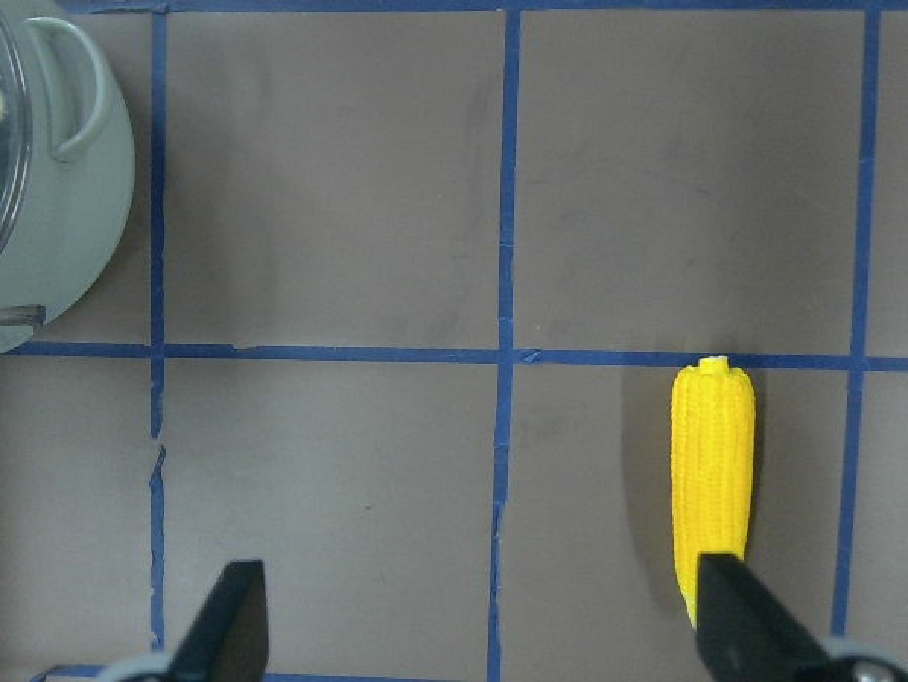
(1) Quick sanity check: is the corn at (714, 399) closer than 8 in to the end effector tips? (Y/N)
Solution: N
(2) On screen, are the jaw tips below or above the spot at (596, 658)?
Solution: above
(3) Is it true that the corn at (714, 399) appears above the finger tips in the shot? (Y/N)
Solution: Y
